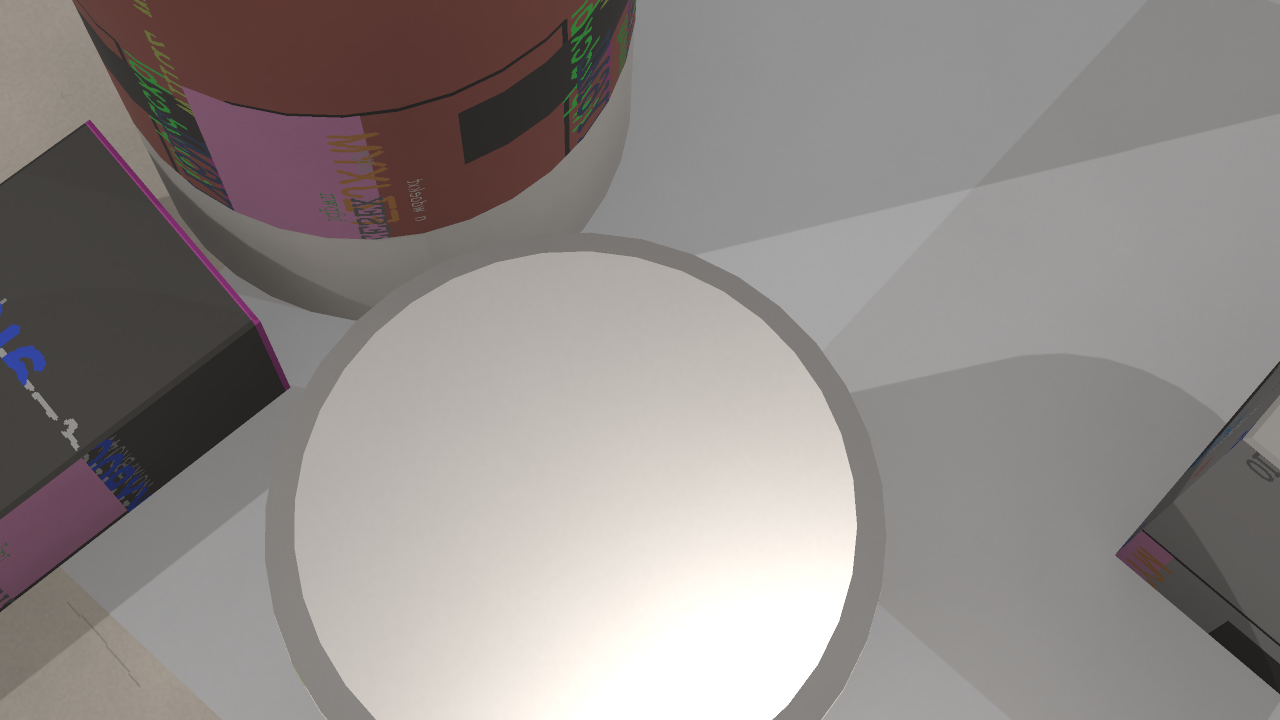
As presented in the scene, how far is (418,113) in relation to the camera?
0.944 ft

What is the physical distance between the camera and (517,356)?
0.817ft

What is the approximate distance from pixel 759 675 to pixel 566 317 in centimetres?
4.9

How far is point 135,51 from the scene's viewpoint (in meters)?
0.283

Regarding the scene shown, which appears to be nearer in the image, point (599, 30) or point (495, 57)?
point (495, 57)

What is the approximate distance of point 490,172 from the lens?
1.039 feet

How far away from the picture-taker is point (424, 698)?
23.6 cm

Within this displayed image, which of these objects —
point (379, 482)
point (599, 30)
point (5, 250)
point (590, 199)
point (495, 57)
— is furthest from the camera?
point (590, 199)

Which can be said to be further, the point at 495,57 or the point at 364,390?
the point at 495,57

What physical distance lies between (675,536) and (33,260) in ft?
0.450

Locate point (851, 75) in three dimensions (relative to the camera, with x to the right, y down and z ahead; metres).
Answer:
(0.039, -0.053, 0.383)

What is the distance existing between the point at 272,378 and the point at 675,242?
0.076 metres

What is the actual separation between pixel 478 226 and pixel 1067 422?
0.361 ft

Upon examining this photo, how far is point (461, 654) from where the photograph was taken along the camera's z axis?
0.238 metres

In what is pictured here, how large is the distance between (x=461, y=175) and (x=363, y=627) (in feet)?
0.310

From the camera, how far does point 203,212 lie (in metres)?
0.342

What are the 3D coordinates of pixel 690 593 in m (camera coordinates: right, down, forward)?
(0.006, 0.027, 0.241)

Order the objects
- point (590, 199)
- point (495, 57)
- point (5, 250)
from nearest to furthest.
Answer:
point (495, 57) → point (5, 250) → point (590, 199)

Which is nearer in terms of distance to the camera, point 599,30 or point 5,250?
point 599,30

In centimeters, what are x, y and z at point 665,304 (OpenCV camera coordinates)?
(0.3, -0.7, 25.2)

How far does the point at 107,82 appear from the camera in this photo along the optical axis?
379 millimetres

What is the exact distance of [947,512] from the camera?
358 mm
